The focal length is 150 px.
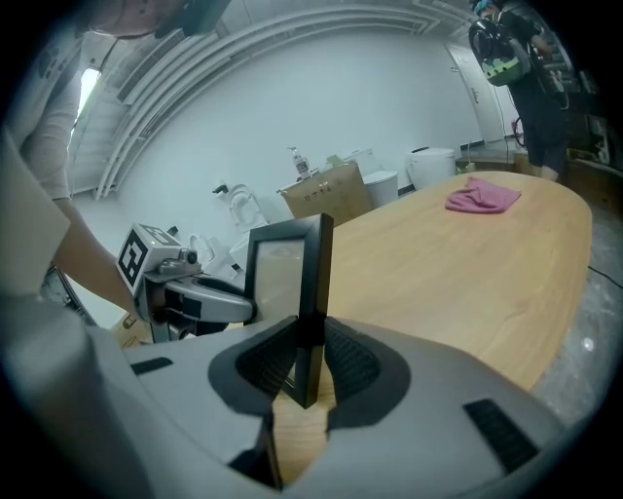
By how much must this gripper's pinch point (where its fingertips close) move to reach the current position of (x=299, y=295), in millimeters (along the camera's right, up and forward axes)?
(-3, 14, 7)

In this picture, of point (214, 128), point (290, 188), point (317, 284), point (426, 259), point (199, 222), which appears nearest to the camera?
point (317, 284)

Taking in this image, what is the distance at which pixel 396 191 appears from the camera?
3.865 ft

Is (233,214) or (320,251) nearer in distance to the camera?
(320,251)

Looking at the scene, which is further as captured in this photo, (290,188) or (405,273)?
(290,188)

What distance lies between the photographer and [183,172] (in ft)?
4.824

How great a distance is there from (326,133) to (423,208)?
5.302 ft

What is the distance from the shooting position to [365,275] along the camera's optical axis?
0.228 m

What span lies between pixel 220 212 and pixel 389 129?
2392 millimetres

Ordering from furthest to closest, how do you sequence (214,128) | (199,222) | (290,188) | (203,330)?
(199,222)
(214,128)
(290,188)
(203,330)

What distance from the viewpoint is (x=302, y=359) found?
0.098 m

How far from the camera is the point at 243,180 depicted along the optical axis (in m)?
1.600

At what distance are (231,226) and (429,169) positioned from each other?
2.469 m

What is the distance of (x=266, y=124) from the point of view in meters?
1.340

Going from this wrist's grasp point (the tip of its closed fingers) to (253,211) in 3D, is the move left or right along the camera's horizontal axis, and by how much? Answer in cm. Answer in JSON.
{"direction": "left", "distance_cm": 61.4}

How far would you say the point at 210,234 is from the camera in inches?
72.74

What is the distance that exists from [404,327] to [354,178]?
965mm

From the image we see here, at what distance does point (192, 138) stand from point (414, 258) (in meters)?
2.450

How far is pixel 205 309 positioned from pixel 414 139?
94.81 inches

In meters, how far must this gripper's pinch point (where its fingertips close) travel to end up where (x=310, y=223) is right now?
0.071

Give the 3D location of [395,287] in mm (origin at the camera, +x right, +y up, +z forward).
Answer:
(115, -55, 182)

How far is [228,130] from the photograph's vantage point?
1326 mm

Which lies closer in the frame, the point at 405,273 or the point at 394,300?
the point at 394,300

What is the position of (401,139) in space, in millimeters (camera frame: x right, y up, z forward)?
(1122, 1338, 1421)

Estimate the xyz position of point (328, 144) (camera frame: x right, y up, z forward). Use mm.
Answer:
(192, 1161, 1465)

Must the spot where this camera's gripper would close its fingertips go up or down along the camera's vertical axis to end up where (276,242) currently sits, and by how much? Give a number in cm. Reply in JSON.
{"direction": "up", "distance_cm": 5.8}

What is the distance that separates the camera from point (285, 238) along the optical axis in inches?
5.00
